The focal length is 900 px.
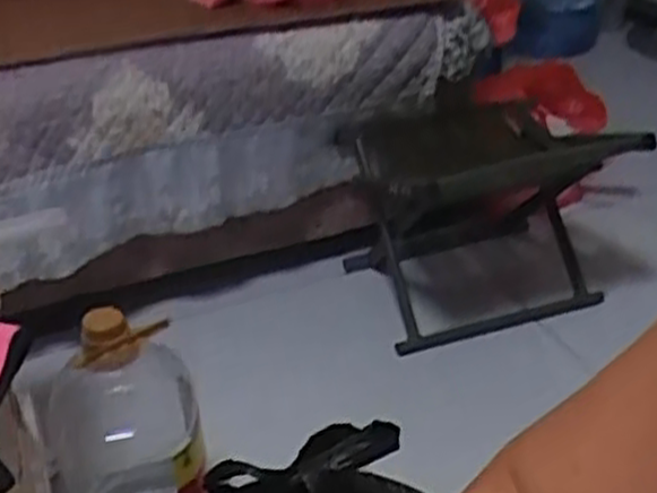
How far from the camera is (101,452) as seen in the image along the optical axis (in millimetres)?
1072

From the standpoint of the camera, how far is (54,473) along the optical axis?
110.8 cm

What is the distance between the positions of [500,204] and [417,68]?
0.300 m

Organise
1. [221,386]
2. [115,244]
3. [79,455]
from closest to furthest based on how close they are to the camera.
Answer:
[79,455] → [115,244] → [221,386]

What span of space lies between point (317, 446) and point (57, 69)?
28.63 inches

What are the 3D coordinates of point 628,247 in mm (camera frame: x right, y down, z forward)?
(573, 1, 1716)

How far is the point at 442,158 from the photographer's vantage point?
1.408m

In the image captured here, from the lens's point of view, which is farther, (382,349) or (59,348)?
(382,349)

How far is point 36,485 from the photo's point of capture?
1082mm

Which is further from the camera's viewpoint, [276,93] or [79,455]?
[276,93]

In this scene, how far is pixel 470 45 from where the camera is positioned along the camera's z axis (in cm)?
153.1

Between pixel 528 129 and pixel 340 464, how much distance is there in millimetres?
936

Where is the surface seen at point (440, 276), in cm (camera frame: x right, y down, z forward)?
(19.4, 5.2, 155.4)

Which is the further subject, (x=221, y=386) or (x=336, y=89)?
(x=221, y=386)

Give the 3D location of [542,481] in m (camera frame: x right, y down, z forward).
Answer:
(0.090, 0.099, 0.377)

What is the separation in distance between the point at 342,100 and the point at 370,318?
435mm

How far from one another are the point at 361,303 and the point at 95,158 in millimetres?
590

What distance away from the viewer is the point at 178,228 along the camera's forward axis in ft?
4.495

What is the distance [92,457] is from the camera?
1073mm

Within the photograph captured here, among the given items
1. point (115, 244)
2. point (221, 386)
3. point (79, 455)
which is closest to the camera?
point (79, 455)

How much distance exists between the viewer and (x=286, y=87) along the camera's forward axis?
143.0cm

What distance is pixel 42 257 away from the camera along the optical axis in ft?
4.014

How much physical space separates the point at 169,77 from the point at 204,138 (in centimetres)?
10.9
